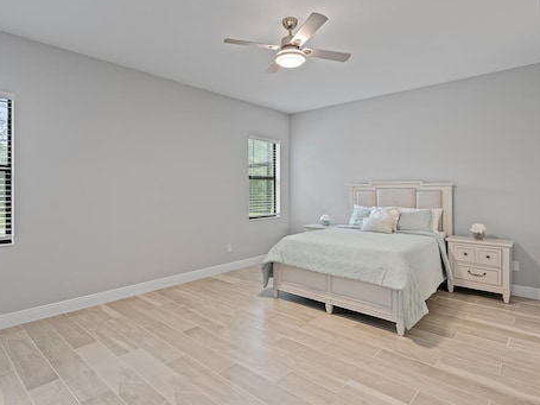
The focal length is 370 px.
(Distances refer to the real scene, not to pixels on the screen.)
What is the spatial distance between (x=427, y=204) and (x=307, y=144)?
2.28 meters

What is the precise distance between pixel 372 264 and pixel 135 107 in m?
3.15

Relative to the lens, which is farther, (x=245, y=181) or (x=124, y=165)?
(x=245, y=181)

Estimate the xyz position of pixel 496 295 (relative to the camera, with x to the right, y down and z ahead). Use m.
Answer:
(2.62, 1.06, 4.34)

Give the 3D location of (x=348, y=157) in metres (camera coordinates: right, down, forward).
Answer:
(1.24, -0.72, 5.83)

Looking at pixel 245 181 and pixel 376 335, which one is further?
pixel 245 181

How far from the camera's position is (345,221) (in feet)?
19.3

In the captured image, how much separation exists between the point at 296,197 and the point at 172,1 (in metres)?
4.24

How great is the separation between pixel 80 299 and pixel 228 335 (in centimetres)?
173

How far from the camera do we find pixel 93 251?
13.1 ft

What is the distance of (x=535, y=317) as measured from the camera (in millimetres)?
3670

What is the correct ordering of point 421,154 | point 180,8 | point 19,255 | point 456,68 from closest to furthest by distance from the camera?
point 180,8 → point 19,255 → point 456,68 → point 421,154

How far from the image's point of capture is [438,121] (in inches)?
191

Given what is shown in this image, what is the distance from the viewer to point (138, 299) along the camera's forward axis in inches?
165

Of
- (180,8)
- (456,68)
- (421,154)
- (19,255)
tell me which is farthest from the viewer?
(421,154)

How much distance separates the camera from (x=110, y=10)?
115 inches

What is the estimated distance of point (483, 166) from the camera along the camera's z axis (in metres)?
4.53

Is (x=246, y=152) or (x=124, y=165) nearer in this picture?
(x=124, y=165)

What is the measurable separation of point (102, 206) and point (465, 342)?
3.76m

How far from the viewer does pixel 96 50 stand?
3699mm

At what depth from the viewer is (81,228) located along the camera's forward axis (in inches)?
153

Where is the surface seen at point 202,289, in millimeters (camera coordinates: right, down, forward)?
(-827, 1051, 4580)

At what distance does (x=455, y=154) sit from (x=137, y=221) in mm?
4060
